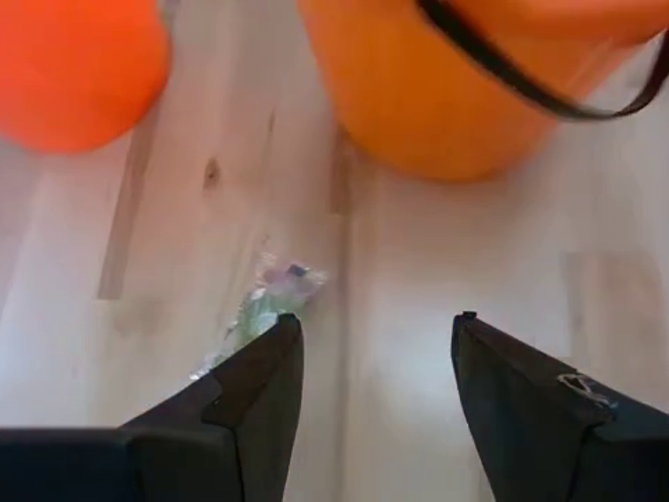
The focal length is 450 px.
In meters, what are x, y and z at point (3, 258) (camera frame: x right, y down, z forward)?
(-0.166, 0.004, 0.225)

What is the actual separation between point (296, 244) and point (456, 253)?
0.08 m

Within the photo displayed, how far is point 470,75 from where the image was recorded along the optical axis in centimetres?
12.7

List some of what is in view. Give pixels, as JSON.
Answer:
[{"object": "small green-and-clear candy", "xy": [265, 301]}]

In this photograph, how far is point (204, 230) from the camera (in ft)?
0.73

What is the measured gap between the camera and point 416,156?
19.9 cm

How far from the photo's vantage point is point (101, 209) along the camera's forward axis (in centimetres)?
23.1

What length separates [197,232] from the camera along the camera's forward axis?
0.22m

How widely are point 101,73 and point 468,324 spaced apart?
0.20 m

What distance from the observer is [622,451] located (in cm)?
5.1

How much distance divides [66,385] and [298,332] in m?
0.16

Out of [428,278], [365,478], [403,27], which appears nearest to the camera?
[403,27]

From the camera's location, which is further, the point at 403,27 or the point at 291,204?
the point at 291,204

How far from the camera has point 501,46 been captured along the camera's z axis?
0.10 meters

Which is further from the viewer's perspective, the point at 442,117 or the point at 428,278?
the point at 428,278

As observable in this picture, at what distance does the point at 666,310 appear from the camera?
199 millimetres

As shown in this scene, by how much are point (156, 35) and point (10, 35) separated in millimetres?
81

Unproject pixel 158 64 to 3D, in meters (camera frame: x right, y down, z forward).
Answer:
(-0.094, -0.099, 0.242)
